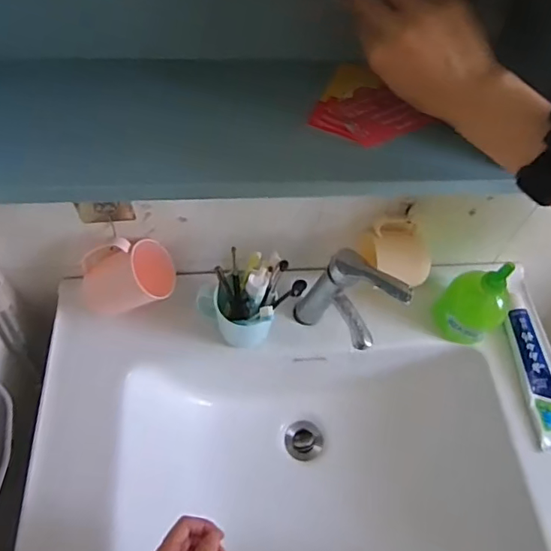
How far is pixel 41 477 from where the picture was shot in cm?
64.4

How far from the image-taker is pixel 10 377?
72.3 centimetres

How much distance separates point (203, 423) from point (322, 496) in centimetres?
20.9

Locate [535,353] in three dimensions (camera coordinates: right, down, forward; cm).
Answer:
(36.9, 10.4, 74.3)

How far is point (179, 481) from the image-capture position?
2.416 ft

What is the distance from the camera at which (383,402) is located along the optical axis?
825mm

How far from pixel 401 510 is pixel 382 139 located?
0.585m

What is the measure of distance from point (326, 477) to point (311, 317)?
258 mm

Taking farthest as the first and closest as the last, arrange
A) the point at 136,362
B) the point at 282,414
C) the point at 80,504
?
1. the point at 282,414
2. the point at 136,362
3. the point at 80,504

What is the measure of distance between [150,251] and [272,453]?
0.375m

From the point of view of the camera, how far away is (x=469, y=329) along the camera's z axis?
0.729m

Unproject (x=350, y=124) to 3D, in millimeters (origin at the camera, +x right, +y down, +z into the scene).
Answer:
(60, -122, 396)

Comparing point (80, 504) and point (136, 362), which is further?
point (136, 362)

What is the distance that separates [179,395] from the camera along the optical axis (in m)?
0.766

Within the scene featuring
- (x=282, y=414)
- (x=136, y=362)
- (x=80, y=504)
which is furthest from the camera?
(x=282, y=414)

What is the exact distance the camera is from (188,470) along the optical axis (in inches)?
29.56

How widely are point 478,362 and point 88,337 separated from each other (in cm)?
55.4

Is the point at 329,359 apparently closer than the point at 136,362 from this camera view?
No

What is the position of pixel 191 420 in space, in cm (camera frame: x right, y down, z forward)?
(-12.0, 20.0, 76.8)

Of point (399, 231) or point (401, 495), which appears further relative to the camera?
point (401, 495)

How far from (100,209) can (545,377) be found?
63.7cm

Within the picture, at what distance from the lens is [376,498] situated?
796 millimetres

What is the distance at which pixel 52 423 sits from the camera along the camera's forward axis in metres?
0.673
